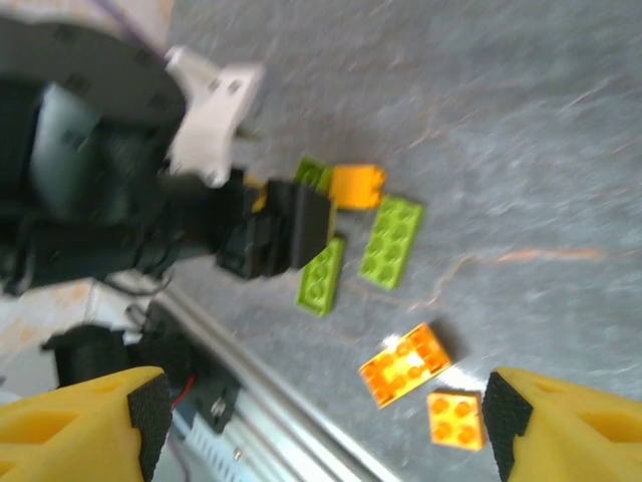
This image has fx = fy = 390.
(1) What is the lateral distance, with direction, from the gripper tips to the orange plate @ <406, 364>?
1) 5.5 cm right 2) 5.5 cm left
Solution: 1
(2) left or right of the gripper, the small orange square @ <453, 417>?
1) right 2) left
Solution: 1
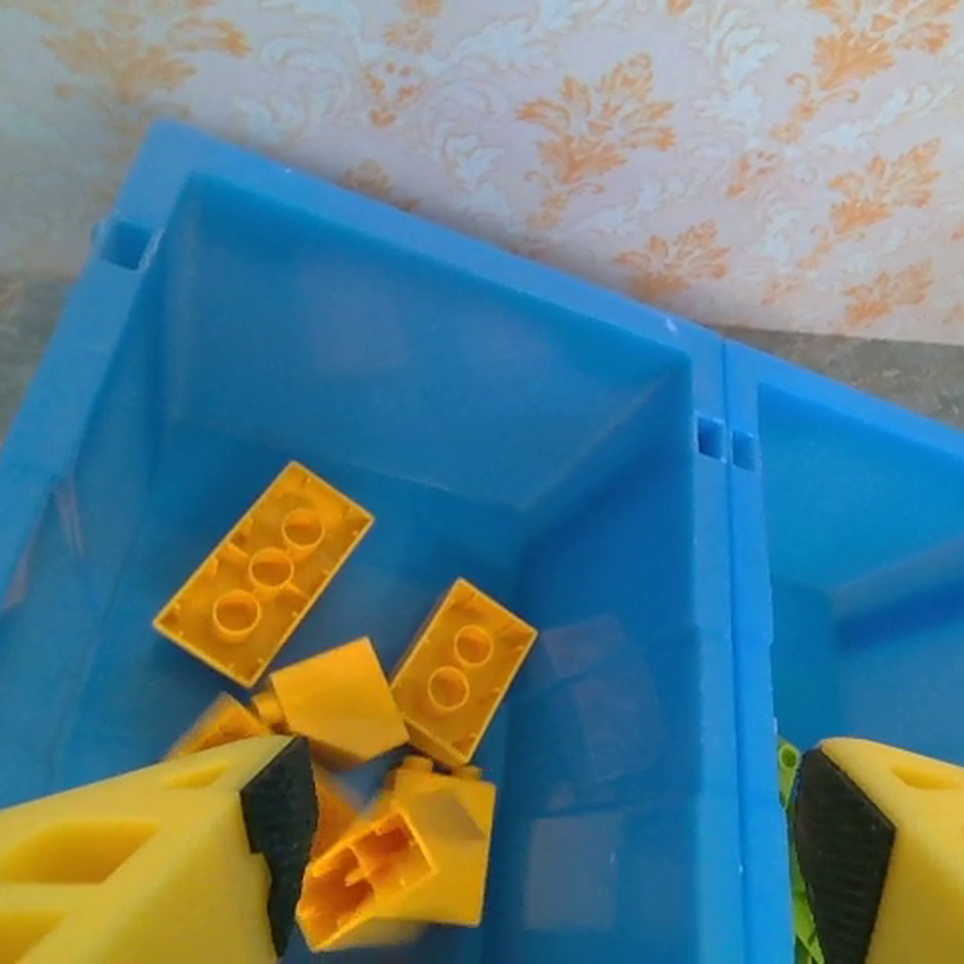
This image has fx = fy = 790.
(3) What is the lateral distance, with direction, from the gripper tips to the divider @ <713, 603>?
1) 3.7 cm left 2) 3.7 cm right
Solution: 2
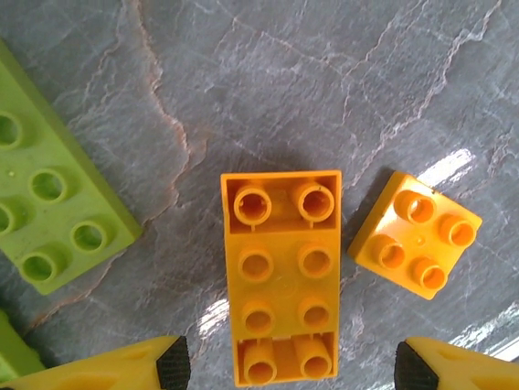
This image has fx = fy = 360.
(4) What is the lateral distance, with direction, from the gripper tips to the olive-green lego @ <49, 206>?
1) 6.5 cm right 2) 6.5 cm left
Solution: 2
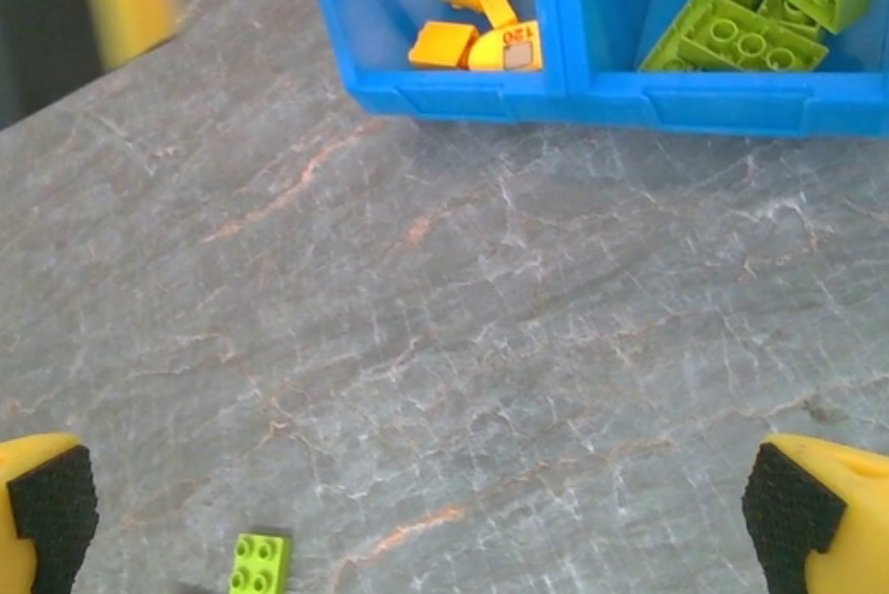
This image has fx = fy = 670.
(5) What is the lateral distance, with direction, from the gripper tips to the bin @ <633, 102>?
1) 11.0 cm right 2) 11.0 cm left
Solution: 1
